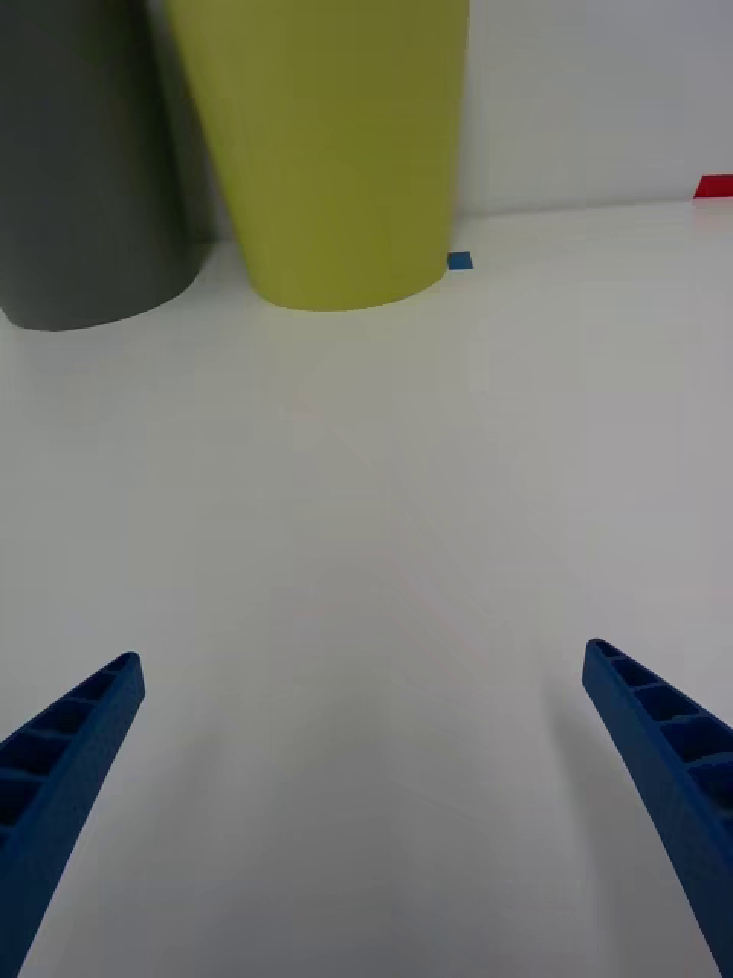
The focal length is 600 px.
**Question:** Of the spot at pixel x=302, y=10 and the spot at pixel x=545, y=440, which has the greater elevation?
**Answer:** the spot at pixel x=302, y=10

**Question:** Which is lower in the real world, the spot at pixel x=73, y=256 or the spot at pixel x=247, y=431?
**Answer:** the spot at pixel x=247, y=431

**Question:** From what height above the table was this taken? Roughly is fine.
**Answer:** 176 millimeters

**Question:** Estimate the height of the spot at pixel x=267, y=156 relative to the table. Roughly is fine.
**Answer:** 102 millimeters

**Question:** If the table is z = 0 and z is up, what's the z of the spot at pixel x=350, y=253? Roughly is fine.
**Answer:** 39 millimeters

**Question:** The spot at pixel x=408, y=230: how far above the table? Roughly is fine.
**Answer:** 47 millimeters

